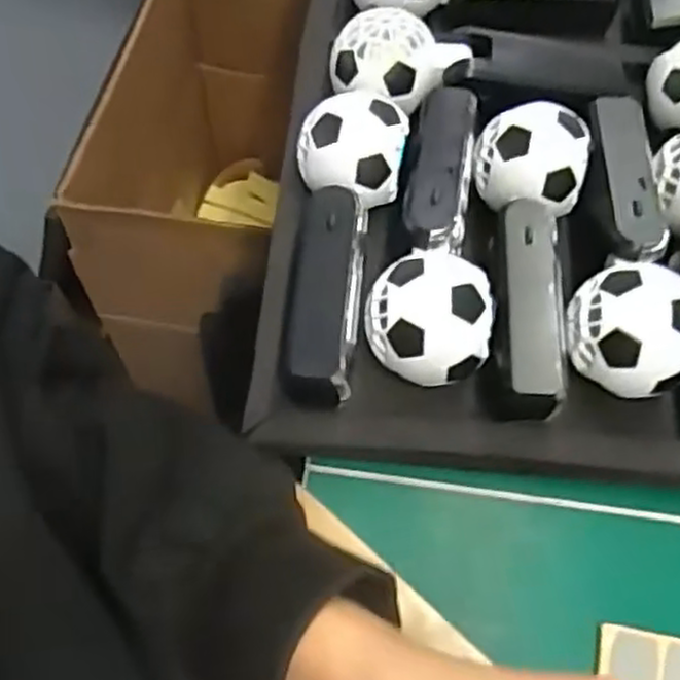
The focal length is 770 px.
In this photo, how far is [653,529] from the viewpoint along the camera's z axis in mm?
378

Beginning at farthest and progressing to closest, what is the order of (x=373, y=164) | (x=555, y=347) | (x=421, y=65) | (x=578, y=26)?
1. (x=578, y=26)
2. (x=421, y=65)
3. (x=373, y=164)
4. (x=555, y=347)

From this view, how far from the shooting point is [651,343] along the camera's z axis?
1.130ft

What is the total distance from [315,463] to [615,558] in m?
0.153

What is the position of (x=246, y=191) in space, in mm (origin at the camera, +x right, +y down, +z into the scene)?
(-142, -225, 1166)

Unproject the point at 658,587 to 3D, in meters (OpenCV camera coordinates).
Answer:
(0.153, 0.119, 0.371)

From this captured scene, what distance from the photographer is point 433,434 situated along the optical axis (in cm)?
36.9

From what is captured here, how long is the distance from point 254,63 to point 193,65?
8.7 centimetres

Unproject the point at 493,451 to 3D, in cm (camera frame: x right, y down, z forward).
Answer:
(7.3, 5.3, 36.5)

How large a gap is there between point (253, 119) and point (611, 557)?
870 millimetres

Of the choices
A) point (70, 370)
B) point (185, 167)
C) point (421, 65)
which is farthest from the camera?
point (185, 167)

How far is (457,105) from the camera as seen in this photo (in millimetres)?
432

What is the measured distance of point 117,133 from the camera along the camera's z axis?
3.694 ft

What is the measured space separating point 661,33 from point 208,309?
0.489 metres

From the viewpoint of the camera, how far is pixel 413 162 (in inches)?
16.42

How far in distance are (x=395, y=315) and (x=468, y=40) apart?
203 mm

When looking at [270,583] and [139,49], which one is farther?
[139,49]

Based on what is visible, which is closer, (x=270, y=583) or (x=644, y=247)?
(x=270, y=583)

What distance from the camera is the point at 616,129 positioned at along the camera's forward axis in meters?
0.427

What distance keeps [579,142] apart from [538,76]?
74 millimetres

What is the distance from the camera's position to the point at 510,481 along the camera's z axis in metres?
0.385

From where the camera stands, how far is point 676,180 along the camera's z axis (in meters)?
0.406
